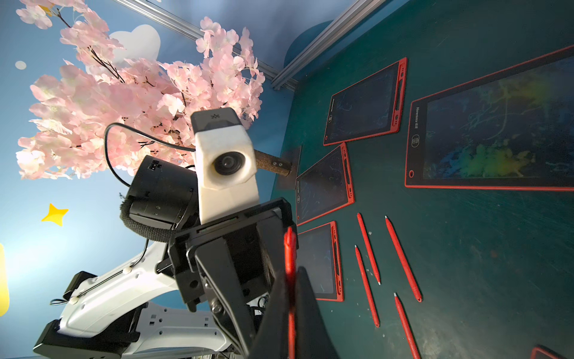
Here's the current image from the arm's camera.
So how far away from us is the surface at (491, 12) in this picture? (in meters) Close to 0.286 meters.
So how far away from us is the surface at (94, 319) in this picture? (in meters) Close to 0.297 meters.
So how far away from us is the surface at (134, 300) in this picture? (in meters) Close to 0.303 meters.
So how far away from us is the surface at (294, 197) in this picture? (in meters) Close to 0.639 meters.
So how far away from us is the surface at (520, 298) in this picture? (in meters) Close to 0.203 meters.
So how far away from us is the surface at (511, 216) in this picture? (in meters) Close to 0.221 meters.
